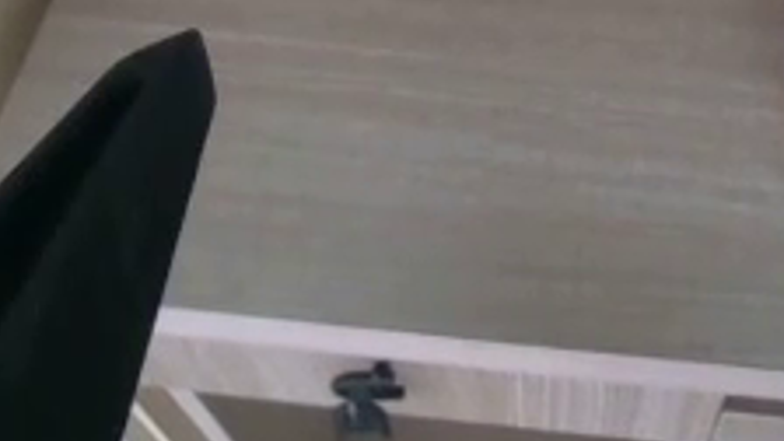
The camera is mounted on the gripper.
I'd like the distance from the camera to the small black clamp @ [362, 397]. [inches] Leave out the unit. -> 18.8
